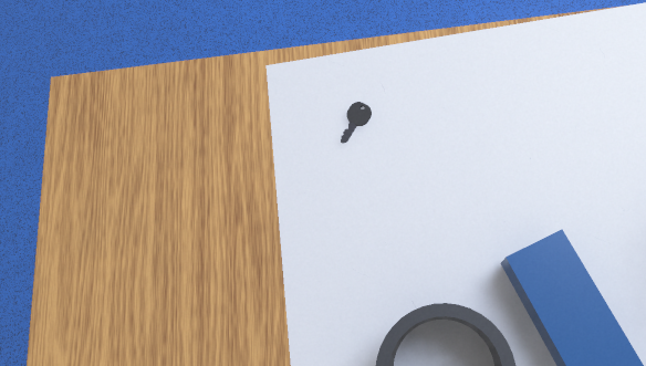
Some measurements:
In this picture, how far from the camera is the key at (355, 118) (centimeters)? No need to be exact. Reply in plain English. Looks like 47 centimetres.
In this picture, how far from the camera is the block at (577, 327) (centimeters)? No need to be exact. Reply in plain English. Looks like 36 centimetres.
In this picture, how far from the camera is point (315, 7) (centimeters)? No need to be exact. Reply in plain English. Looks like 152 centimetres.
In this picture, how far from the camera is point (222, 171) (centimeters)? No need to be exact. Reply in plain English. Looks like 48 centimetres.
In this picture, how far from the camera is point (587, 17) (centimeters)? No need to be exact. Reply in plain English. Looks like 46 centimetres.
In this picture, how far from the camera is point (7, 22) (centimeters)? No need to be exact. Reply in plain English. Looks like 169 centimetres.
